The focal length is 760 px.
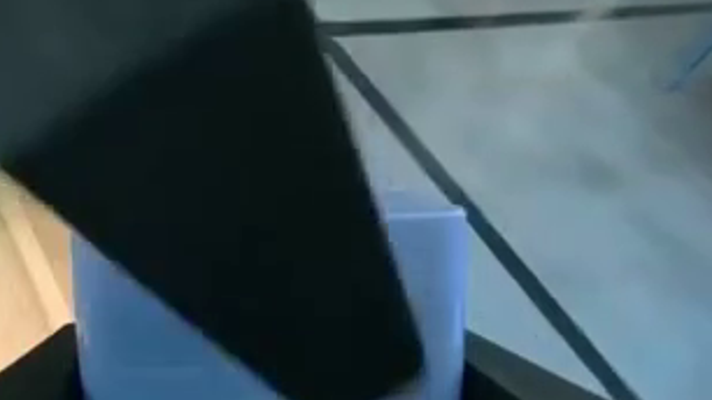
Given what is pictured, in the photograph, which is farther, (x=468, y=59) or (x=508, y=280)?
(x=468, y=59)

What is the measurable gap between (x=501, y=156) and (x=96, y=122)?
221.4 cm

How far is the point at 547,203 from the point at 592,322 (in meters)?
0.39

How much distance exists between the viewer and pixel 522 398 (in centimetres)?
8.3

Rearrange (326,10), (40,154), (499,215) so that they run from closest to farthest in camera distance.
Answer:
1. (40,154)
2. (499,215)
3. (326,10)

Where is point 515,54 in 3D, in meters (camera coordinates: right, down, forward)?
(0.514, -0.486, 2.708)

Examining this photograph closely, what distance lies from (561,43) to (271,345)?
300.4 cm

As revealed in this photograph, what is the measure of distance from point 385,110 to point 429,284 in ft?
6.81

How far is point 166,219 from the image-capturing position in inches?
2.41

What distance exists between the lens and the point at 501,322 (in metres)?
1.76

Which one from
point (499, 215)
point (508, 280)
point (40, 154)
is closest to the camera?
point (40, 154)

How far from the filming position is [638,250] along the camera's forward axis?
2.20m

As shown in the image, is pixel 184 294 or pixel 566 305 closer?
pixel 184 294

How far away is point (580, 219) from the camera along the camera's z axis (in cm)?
217.8

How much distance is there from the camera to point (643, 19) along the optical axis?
3.37 meters

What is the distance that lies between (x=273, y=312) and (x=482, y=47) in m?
2.66

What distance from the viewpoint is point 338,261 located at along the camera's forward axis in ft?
0.21

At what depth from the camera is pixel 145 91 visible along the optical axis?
59 millimetres

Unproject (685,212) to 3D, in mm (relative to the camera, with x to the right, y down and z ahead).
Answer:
(940, 41, 2445)

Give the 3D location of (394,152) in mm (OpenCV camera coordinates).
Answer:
(89, -123, 2022)

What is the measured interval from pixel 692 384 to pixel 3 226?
186.0 centimetres

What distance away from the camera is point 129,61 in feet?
0.19
